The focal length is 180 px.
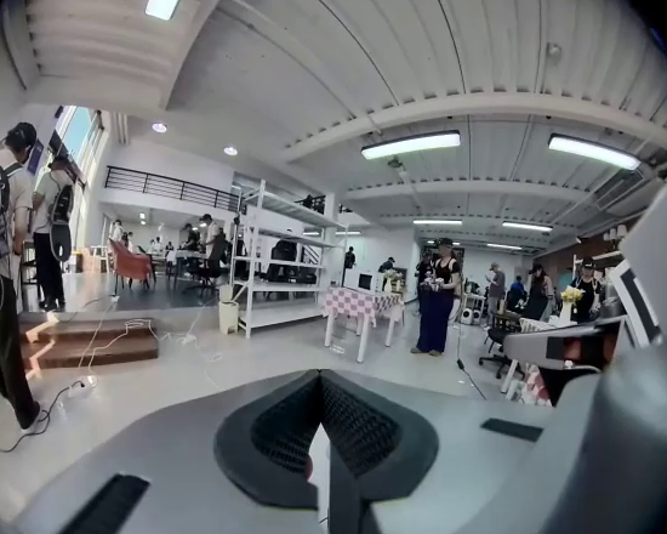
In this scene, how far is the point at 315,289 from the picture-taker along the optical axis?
3012 mm

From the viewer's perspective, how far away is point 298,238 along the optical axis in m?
2.79

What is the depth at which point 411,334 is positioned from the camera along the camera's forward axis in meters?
3.09

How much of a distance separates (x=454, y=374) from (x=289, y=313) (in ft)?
7.90

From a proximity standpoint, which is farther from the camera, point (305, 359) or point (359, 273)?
point (359, 273)

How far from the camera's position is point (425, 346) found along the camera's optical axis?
231.1cm

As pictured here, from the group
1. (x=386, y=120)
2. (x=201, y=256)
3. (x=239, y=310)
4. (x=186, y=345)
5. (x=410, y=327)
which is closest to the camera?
(x=186, y=345)

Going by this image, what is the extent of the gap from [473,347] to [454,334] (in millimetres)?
722

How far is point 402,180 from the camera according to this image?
339.6 cm

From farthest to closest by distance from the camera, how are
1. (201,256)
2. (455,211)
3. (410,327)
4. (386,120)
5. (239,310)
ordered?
(455,211) > (410,327) > (201,256) > (239,310) > (386,120)

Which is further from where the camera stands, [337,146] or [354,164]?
[354,164]

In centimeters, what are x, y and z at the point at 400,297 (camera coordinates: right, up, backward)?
(92.2, -41.3, -241.9)

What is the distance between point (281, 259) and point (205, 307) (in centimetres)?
150.0

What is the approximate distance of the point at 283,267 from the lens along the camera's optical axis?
3285 millimetres

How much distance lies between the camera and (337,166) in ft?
10.60

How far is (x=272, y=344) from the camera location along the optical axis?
2010 mm

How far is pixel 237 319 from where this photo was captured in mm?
2127

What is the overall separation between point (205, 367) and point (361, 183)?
4102mm

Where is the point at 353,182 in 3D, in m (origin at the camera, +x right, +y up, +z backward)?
(0.444, 1.824, -3.818)

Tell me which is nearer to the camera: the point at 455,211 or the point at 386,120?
the point at 386,120

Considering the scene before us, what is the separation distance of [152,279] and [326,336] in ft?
13.51

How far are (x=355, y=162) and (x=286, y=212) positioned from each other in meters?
1.50

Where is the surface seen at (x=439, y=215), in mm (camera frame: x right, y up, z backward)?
(2973, 1474, -4773)
